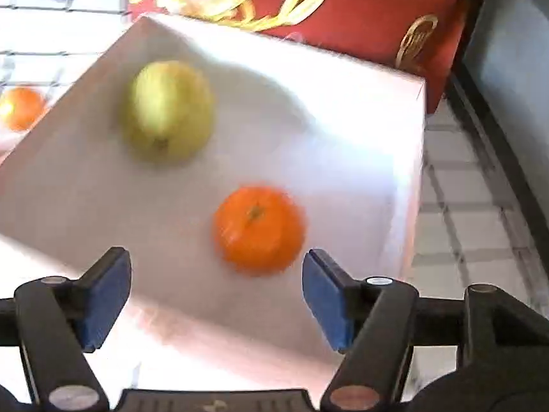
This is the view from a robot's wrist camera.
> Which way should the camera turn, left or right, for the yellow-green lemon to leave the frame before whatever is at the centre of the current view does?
Right.
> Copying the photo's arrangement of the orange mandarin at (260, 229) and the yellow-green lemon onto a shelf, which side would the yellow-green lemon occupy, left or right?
Left.
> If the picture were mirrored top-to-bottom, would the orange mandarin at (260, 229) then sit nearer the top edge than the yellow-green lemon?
Yes.
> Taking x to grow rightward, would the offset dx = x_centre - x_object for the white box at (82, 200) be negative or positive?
Positive.
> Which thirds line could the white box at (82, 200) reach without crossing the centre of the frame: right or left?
Left.
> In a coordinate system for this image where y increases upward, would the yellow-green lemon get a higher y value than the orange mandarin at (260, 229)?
Yes.
